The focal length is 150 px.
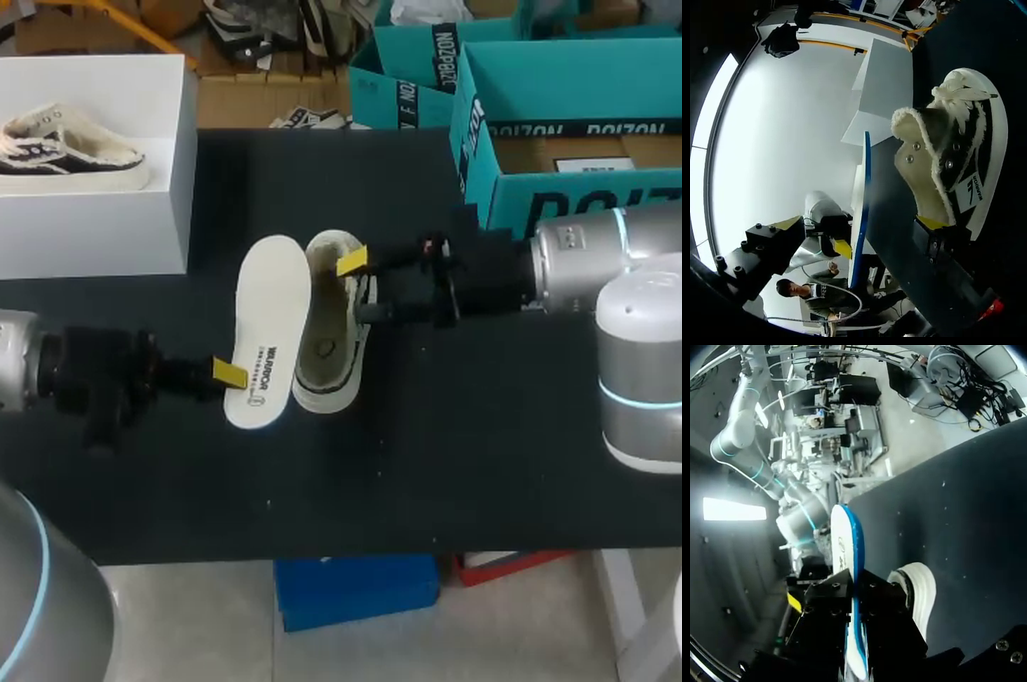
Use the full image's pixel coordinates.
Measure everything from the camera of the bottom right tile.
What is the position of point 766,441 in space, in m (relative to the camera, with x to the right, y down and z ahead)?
(-2.808, -2.263, 3.516)

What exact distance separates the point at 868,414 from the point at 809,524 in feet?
5.991

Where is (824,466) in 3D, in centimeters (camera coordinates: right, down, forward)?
(-106.4, -150.0, 444.3)

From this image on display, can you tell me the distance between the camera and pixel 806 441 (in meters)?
1.866

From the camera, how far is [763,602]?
2779mm

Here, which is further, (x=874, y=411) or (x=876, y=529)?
(x=874, y=411)

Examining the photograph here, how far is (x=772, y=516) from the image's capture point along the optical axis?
425.1cm

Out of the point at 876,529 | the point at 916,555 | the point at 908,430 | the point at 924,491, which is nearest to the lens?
the point at 924,491

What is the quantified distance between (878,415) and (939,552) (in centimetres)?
209.3

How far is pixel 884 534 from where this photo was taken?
1.190ft

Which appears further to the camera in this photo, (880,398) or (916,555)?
(880,398)

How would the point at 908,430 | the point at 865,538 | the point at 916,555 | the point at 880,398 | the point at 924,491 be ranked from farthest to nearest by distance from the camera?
the point at 880,398 → the point at 908,430 → the point at 865,538 → the point at 916,555 → the point at 924,491

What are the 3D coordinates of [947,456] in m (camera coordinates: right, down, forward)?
(0.102, -0.065, 0.139)

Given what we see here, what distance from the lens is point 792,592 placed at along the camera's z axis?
0.218 m

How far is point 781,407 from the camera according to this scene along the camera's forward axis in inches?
146.27

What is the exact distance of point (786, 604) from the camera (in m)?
3.592

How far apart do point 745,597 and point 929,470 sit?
11.972 feet

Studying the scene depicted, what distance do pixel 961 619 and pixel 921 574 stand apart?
96mm

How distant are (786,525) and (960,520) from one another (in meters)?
0.423

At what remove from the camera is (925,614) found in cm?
18.6

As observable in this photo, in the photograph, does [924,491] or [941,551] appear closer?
[941,551]

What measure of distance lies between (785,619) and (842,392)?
16.621ft

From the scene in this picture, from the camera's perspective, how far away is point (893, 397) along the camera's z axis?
1.274 metres
